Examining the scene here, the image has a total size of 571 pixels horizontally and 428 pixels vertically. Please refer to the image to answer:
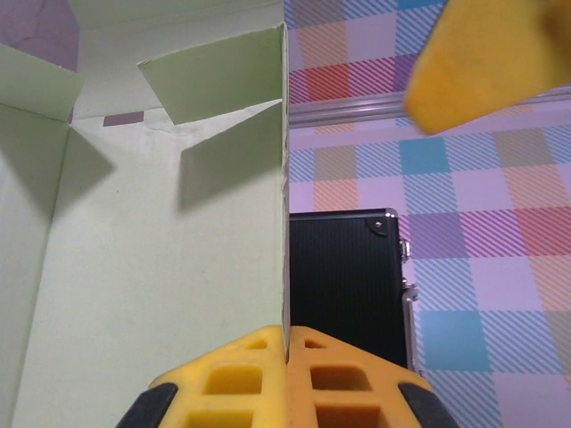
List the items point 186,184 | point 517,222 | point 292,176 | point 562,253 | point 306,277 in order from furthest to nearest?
point 292,176 > point 517,222 > point 562,253 > point 306,277 > point 186,184

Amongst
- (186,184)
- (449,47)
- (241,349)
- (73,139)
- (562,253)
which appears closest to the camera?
(241,349)

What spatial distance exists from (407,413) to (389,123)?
76.6cm

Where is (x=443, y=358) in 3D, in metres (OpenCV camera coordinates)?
(0.241, 0.213, 0.516)

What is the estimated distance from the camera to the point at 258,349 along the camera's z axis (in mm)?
77

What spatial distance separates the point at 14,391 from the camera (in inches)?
6.60

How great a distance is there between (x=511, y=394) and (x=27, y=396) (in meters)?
0.561

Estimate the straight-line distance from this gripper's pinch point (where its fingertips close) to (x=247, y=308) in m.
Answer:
0.062

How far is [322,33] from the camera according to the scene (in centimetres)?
63.1

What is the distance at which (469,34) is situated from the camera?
0.377 feet

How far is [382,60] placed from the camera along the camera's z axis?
0.671 metres

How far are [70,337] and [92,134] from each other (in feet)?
0.387

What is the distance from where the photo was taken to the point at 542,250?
1.837ft

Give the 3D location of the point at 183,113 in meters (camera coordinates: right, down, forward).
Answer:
(-0.054, -0.056, 0.193)

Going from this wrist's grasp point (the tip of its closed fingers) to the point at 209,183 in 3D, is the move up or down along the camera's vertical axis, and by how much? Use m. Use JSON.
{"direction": "up", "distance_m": 0.052}

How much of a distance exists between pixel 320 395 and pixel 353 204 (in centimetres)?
63.2

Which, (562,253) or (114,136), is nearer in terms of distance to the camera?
(114,136)

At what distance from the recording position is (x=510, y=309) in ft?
1.733

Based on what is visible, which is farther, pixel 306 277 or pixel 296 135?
pixel 296 135

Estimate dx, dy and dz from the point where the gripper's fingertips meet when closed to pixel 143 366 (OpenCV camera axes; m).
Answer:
(-0.065, 0.035, 0.068)

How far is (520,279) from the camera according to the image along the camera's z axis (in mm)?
546

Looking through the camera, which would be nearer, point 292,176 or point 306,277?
point 306,277

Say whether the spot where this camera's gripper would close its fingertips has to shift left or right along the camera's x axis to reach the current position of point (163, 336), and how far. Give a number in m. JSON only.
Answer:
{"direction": "left", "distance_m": 0.056}

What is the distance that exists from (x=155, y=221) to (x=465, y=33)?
16.1cm

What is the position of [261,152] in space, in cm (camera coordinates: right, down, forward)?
(-1.0, -3.2, 17.9)

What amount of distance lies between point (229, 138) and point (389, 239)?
0.911ft

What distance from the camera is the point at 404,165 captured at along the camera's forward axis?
27.30 inches
